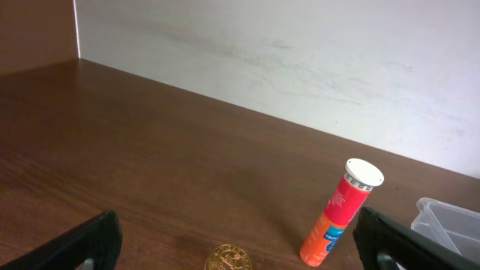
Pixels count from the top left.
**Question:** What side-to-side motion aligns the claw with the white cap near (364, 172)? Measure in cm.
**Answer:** 10.9 centimetres right

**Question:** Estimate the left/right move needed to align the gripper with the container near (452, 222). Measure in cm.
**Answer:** 24.2 centimetres right

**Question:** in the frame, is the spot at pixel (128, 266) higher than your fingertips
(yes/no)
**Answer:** no

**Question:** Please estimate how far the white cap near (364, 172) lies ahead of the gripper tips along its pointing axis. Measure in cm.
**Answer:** about 10.7 centimetres

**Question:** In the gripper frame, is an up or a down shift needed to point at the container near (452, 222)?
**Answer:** down

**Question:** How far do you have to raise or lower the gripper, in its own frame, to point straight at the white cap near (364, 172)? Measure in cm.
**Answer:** 5.1 centimetres down

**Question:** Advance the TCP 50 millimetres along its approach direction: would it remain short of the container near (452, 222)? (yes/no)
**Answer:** yes

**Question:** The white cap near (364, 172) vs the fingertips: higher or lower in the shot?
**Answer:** higher

